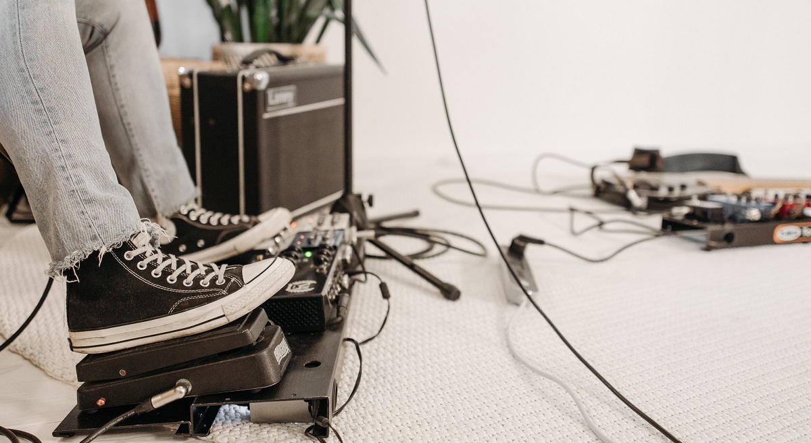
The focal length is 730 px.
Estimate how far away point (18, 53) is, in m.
0.901
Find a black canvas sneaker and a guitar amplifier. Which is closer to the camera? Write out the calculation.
Black canvas sneaker: pixel (161, 295), depth ≈ 94.5 cm
Guitar amplifier: pixel (264, 137), depth ≈ 151.3 cm
Depths: 94.5 < 151.3
Closer to the camera: black canvas sneaker
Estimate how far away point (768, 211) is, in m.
1.604
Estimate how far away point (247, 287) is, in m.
0.960
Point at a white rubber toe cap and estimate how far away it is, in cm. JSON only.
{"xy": [269, 268], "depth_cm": 99.2}
